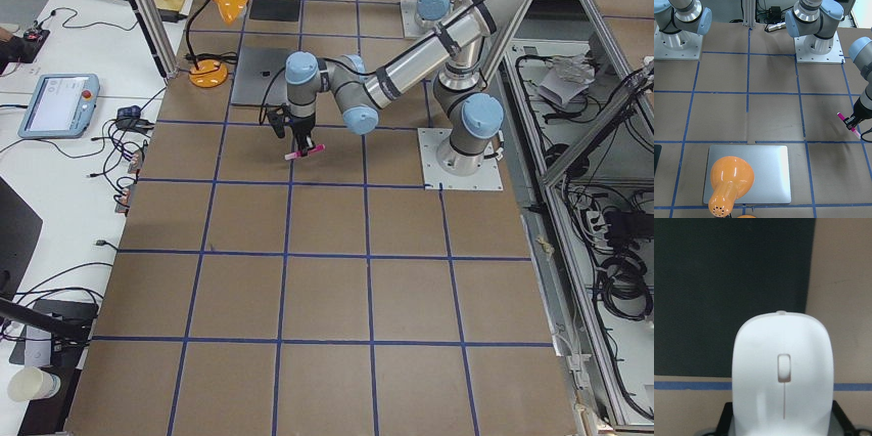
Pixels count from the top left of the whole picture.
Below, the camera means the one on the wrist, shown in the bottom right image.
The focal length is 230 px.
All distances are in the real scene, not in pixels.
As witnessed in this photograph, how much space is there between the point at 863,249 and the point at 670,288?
0.196m

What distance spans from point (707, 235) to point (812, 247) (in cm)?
10.2

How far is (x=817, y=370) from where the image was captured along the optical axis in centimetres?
15.6

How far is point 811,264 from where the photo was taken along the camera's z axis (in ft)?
0.760

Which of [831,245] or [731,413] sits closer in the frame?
[731,413]

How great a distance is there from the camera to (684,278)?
0.221 metres

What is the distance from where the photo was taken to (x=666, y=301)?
0.226m

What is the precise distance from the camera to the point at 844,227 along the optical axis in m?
0.226

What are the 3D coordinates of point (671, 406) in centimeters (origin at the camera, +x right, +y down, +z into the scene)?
(-10.3, 8.9, 25.5)

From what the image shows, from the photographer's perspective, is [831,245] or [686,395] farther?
[686,395]

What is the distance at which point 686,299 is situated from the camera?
8.92 inches

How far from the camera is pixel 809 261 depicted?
230 mm

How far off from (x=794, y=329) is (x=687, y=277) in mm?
127

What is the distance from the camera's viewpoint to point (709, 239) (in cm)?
21.5

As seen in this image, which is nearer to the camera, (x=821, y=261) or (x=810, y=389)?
(x=810, y=389)

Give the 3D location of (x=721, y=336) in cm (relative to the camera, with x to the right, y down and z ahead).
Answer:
(-4.3, 1.0, 23.8)

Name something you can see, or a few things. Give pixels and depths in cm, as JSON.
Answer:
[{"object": "mouse", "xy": [783, 384], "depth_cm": 15.7}]

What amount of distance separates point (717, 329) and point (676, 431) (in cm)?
13.3
